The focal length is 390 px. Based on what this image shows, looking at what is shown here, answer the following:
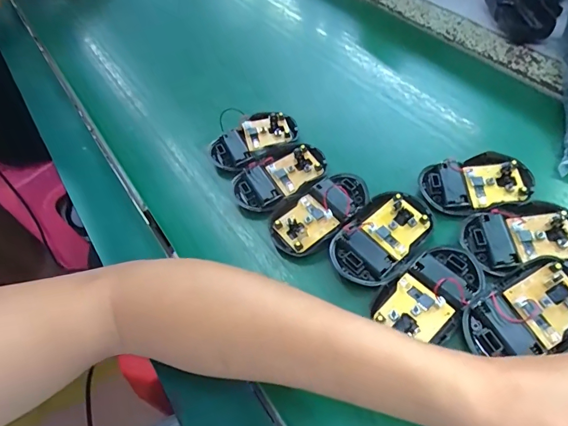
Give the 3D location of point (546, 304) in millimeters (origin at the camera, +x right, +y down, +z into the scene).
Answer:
(185, 64, 256)

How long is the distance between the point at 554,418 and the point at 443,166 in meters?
0.242

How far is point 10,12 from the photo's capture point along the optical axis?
2.360 feet

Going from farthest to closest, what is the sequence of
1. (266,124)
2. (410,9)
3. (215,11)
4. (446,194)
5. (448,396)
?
(215,11) > (410,9) > (266,124) > (446,194) > (448,396)

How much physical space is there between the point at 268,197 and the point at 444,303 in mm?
179

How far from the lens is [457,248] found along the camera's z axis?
0.977 feet

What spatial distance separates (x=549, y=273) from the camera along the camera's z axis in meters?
0.265

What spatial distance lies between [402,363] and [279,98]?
76.1 cm

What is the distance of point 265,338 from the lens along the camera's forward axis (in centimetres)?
22.4

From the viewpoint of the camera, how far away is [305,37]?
634 mm

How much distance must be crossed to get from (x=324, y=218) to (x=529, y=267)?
0.545 ft

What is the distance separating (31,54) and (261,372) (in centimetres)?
62.3

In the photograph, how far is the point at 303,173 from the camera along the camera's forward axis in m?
0.380

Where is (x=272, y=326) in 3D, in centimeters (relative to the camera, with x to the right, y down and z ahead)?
(-0.6, 6.4, 22.1)

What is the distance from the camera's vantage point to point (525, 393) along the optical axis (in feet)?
0.507

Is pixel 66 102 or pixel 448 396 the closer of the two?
pixel 448 396

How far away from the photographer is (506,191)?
0.325 m

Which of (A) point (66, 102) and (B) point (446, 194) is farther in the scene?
(A) point (66, 102)

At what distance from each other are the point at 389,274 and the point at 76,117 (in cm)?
46.7

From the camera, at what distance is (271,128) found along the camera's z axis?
42.3cm

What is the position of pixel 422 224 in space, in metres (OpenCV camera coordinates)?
(0.118, 0.010, 0.321)

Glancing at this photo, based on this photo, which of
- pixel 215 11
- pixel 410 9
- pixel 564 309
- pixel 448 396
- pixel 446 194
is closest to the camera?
pixel 448 396

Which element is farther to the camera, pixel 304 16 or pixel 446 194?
pixel 304 16
